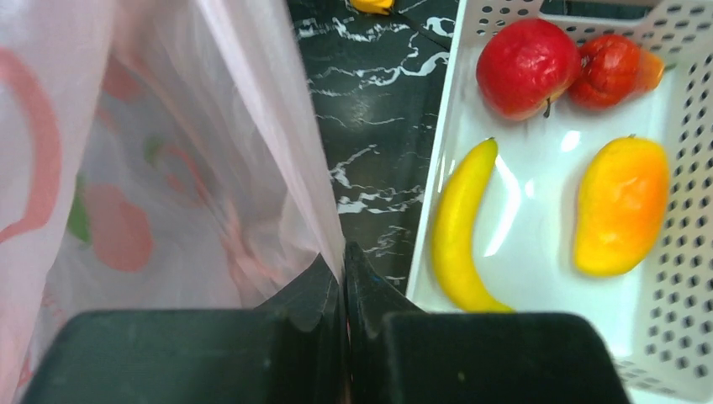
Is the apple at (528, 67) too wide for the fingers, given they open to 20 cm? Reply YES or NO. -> NO
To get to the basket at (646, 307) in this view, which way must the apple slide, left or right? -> right
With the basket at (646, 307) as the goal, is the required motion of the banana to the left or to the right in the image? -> right
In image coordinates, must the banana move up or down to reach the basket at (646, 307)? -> down
